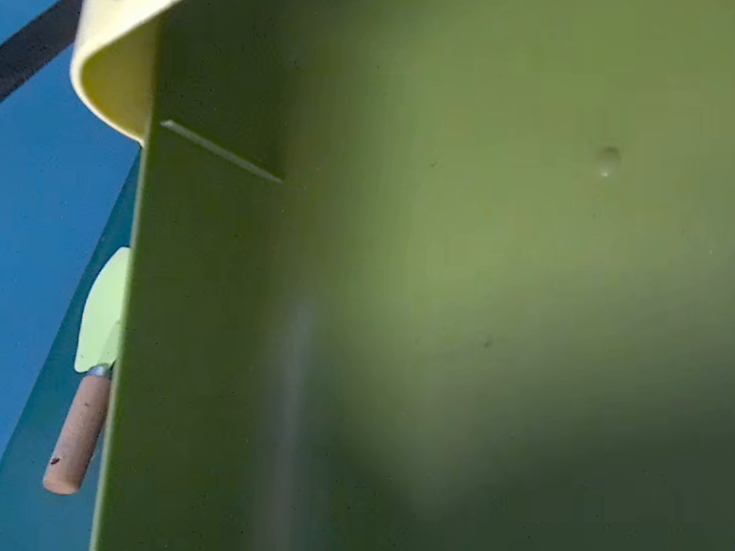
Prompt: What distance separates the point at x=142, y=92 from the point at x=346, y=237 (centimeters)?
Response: 5.2 centimeters

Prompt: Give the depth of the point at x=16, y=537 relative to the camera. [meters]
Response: 0.605 meters

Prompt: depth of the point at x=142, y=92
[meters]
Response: 0.171 meters

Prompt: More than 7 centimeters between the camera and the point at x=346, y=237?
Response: yes

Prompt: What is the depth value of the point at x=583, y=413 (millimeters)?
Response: 118 millimeters

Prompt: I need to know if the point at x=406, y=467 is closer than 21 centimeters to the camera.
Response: yes

